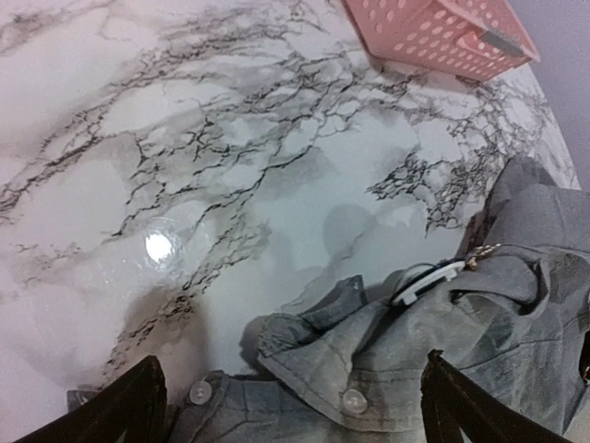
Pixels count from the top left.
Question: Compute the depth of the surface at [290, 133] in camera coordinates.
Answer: 18.5 centimeters

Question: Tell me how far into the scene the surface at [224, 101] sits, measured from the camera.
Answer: 17.2 centimeters

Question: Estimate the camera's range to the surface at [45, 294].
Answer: 11.3 centimeters

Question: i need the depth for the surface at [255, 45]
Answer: 19.0 centimeters

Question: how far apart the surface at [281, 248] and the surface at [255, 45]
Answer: 13.5 centimeters

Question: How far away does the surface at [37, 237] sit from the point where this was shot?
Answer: 11.7 centimeters

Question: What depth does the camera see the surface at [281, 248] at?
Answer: 16.7 centimeters

